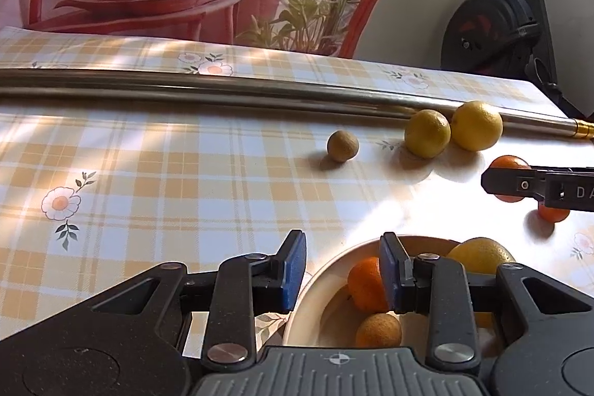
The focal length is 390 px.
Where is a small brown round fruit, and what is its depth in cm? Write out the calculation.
Location: (343, 145)
Opposite edges: (331, 135), (353, 157)
Size in the image = sqrt((353 - 331)^2 + (157 - 135)^2) = 31 px
True size: about 2.7 cm
Distance = focal length * true size / size in the image = 390 * 2.7 / 31 = 34.0 cm
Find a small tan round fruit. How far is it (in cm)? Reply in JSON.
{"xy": [380, 331], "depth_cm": 19.5}
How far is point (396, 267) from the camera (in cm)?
11.3
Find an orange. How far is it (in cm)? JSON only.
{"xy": [366, 289], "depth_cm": 21.0}
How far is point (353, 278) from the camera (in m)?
0.215
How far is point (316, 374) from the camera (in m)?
0.055
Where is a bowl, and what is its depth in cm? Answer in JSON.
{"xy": [326, 319], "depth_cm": 21.0}
